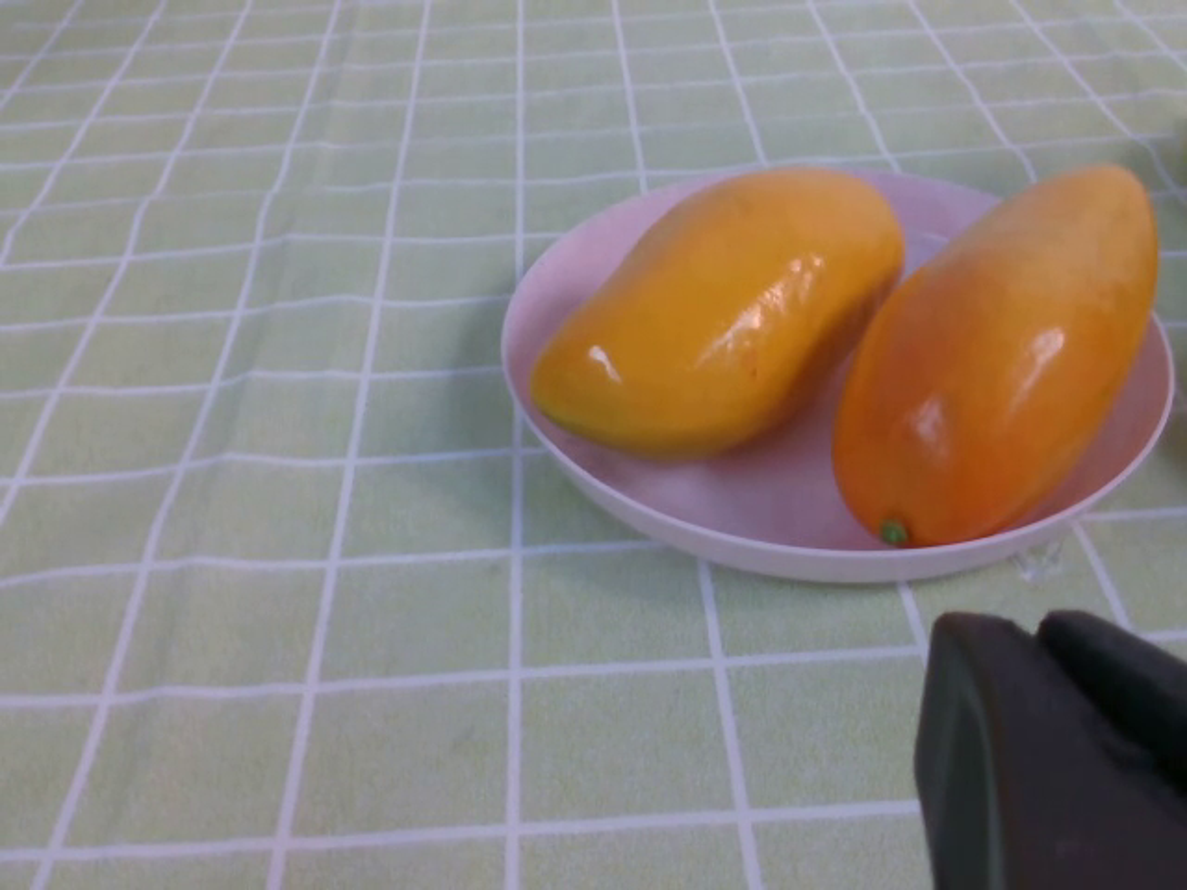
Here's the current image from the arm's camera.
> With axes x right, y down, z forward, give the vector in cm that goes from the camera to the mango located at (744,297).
[3.9, -4.0, 27.7]
